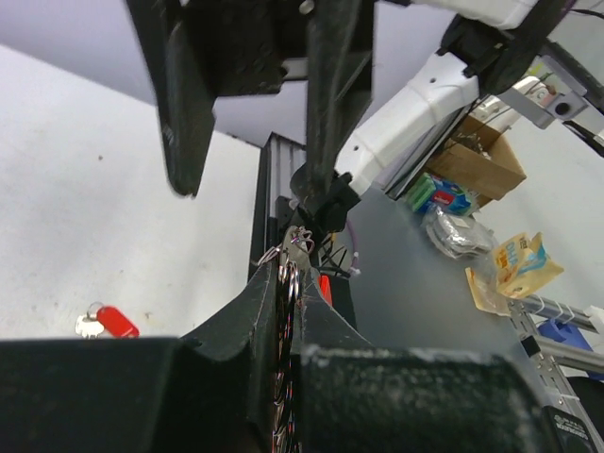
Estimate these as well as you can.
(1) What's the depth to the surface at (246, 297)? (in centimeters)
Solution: It's 10.6cm away.
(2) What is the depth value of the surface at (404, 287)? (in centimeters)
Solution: Looks like 63.5cm.
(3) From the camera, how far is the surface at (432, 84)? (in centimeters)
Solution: Close to 43.1cm.
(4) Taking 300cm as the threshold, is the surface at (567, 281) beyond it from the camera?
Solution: no
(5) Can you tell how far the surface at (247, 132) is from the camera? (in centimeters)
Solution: 77.9cm.
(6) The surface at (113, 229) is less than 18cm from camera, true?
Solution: no
